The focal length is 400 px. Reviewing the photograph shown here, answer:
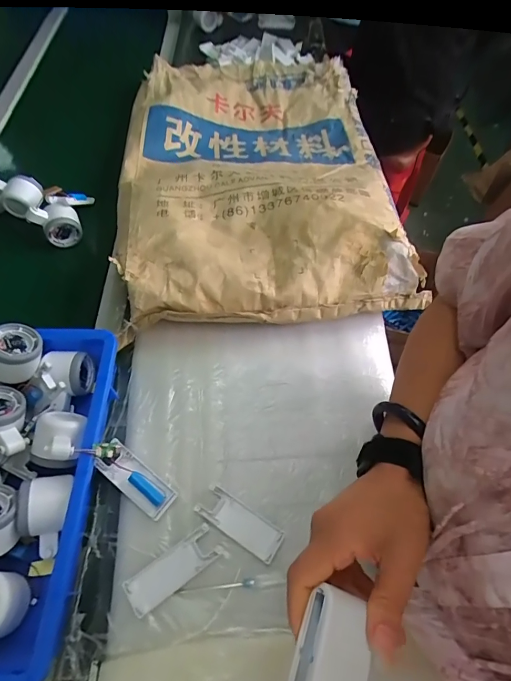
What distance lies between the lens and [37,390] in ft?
1.622

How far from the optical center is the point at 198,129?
2.704 feet

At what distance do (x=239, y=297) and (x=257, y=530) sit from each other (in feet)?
0.988

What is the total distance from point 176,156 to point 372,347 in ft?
1.714

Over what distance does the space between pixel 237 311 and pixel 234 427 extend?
0.164m

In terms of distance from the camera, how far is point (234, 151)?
0.810 metres

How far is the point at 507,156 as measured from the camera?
167.9cm

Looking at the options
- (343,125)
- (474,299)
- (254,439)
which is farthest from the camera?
(343,125)

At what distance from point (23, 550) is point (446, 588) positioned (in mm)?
430

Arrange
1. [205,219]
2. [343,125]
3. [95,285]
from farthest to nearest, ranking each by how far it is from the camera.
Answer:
[343,125], [95,285], [205,219]

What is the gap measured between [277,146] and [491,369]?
2.351 ft

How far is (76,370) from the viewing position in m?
0.511

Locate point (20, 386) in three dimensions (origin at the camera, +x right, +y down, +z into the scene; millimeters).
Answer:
(-289, 57, 489)

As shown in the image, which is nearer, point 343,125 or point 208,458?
point 208,458

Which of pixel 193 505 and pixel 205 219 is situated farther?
pixel 205 219

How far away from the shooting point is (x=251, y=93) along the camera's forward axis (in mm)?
900

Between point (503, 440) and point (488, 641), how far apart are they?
4.90 inches

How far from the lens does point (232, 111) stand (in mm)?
871

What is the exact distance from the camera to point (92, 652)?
40.6cm

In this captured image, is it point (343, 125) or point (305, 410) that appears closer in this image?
point (305, 410)

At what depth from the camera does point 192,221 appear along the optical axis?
614 millimetres

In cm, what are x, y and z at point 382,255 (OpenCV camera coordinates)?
(18.4, -12.4, 57.7)

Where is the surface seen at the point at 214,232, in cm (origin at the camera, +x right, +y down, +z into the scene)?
(-6.3, -16.5, 60.9)
